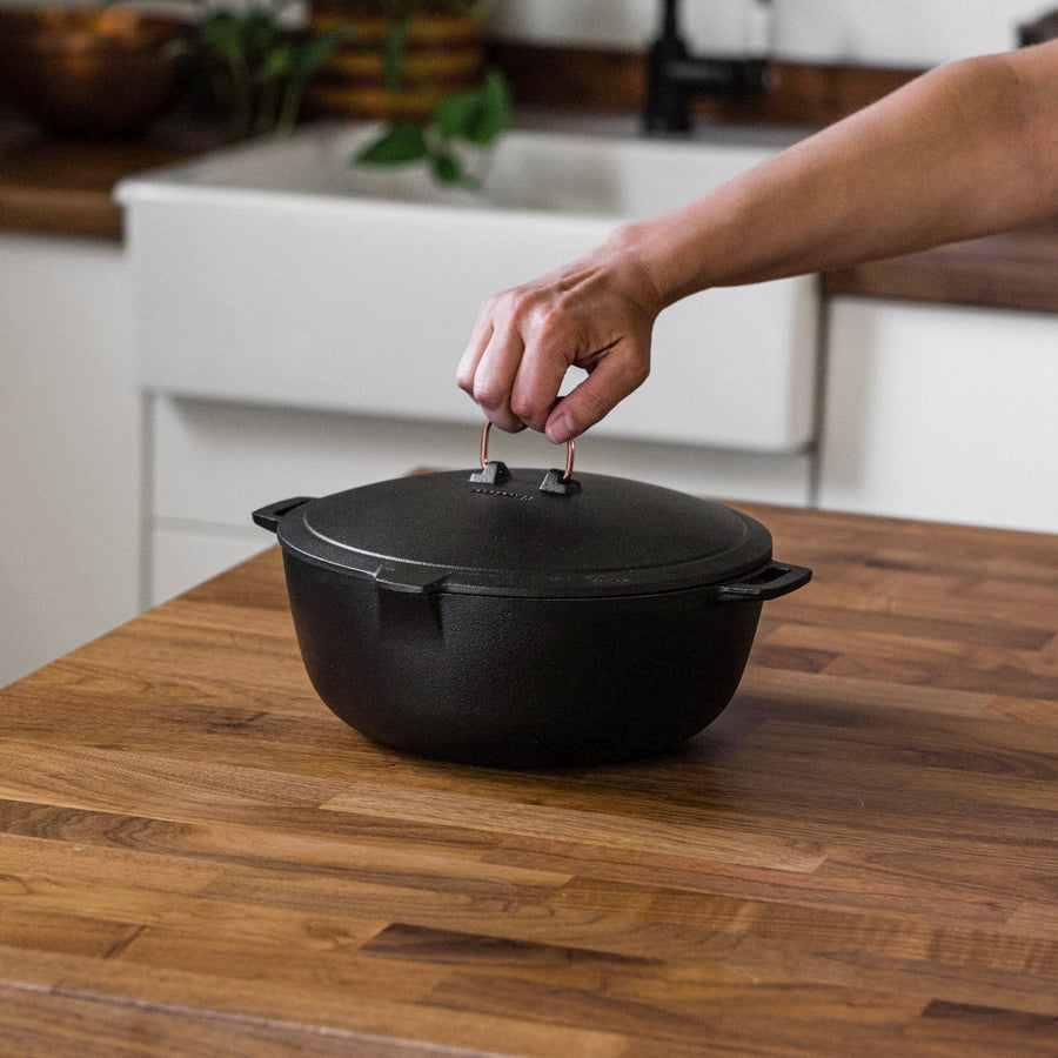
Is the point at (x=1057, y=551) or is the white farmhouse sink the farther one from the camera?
the white farmhouse sink

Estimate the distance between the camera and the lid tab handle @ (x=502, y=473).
around 1.53 m

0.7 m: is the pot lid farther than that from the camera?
yes

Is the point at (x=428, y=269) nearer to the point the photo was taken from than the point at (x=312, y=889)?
no

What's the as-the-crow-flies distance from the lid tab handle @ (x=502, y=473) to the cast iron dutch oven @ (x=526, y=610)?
around 0.13 m

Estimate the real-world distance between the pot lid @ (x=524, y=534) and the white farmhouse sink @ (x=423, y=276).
around 1.17 m

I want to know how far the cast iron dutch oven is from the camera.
around 1.43 m

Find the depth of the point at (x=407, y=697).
around 1.47 m

